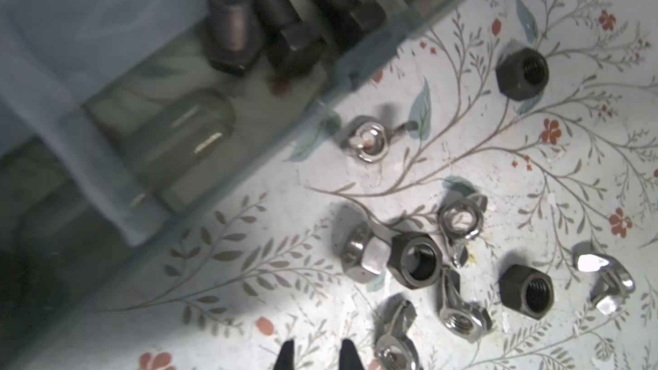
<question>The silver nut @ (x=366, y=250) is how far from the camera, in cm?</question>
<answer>about 12.8 cm</answer>
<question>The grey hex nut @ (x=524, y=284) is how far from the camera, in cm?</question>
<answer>about 15.9 cm</answer>
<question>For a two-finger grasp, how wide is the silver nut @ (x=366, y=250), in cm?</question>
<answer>about 2.2 cm</answer>
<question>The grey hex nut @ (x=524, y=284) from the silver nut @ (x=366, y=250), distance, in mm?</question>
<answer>about 95 mm</answer>
